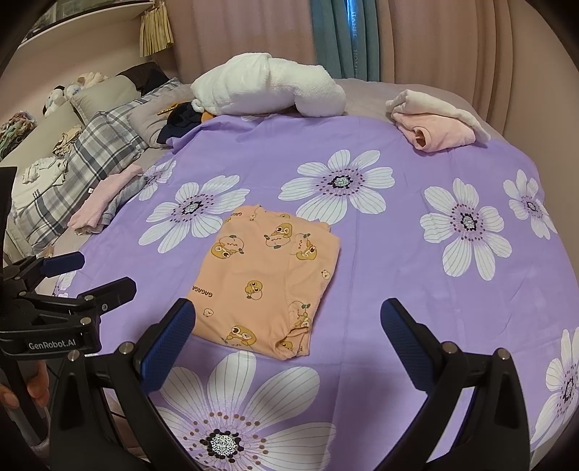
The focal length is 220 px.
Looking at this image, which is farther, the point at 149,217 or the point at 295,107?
the point at 295,107

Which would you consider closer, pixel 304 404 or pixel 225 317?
pixel 304 404

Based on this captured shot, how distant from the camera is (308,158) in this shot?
1.771 feet

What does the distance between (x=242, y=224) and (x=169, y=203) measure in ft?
0.882

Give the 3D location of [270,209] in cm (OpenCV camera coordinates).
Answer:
(-3.8, -5.6, 43.1)

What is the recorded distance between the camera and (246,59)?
1.621 feet

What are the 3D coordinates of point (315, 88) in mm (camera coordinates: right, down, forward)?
(63, -375, 469)

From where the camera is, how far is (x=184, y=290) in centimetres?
31.9

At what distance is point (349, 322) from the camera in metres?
0.261

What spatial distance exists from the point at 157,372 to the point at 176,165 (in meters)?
0.645

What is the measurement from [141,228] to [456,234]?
2.187 feet

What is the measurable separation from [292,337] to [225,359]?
0.091m

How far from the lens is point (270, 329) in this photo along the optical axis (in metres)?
0.241

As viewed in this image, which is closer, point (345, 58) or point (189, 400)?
point (189, 400)

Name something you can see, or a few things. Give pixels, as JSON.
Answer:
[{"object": "plaid pillow", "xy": [98, 152]}]

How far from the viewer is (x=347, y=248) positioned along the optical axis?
34.4 centimetres

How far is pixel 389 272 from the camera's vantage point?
303mm

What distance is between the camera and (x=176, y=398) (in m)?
0.201
